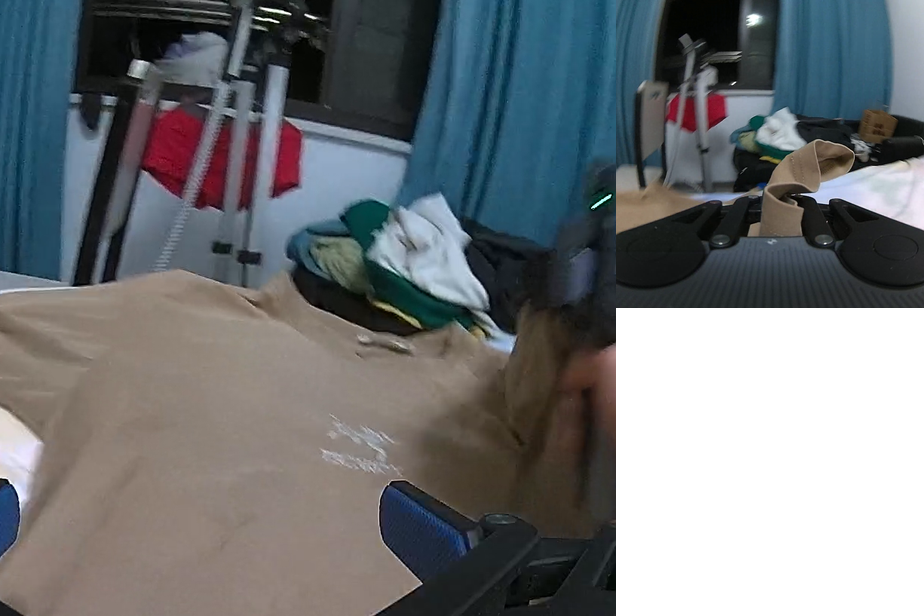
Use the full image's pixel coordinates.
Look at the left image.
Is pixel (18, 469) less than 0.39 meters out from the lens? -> yes
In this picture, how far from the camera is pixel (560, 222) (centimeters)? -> It's about 183.8 centimeters away.
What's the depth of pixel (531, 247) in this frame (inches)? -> I'd estimate 54.5 inches.
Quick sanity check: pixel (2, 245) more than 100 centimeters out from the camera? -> yes
